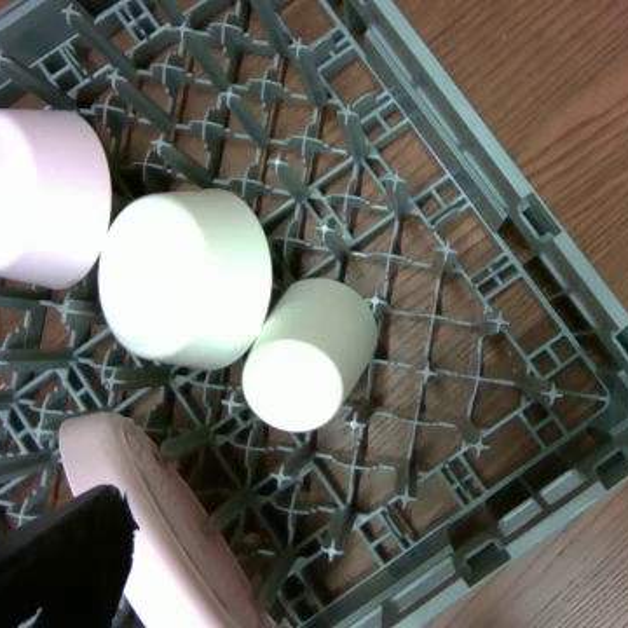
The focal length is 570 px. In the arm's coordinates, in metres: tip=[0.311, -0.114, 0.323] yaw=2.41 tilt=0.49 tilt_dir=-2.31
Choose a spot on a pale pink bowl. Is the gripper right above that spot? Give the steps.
Pale pink bowl: pixel (25, 171)
Spot straight below the gripper: (393, 385)
Gap right in the picture ≈ -0.214 m
Gap up in the picture ≈ 0.128 m
Picture right, in the arm's axes = (cos(yaw), sin(yaw)) = (cos(2.41), sin(2.41)) = (-0.744, 0.668)
Picture up, in the arm's axes = (-sin(yaw), cos(yaw)) = (-0.668, -0.744)
Move = gap right × picture right + gap up × picture up = -0.214 × (-0.744, 0.668) + 0.128 × (-0.668, -0.744) = (0.074, -0.238) m
Goal = tip + move = (0.311, -0.114) + (0.074, -0.238) = (0.385, -0.352) m
Length of the move = √(0.074² + (-0.238)²) = 0.249 m
Lined up (within 0.02 m)? 0.249 ≥ 0.02, so no
